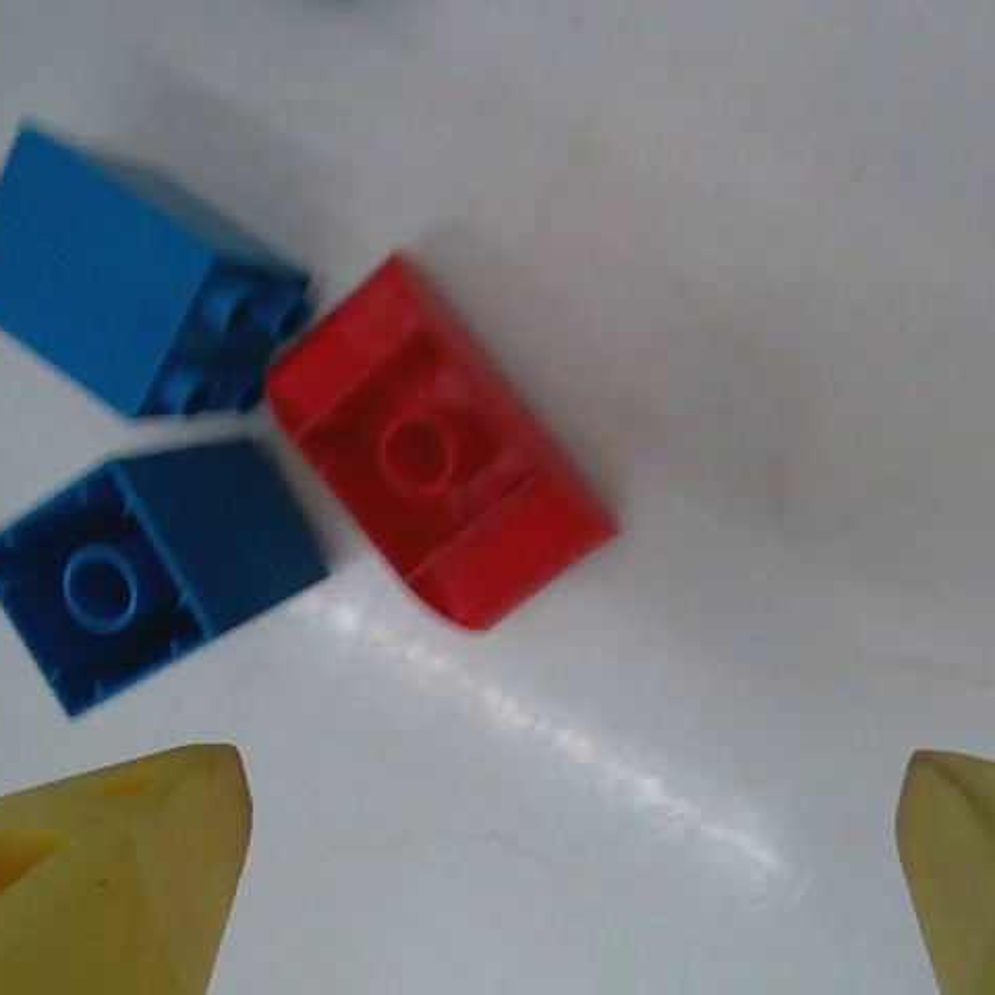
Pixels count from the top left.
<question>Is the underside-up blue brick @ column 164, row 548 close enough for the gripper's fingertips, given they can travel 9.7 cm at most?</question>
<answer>yes</answer>
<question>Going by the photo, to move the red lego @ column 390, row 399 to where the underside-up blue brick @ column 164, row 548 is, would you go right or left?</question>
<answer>left</answer>
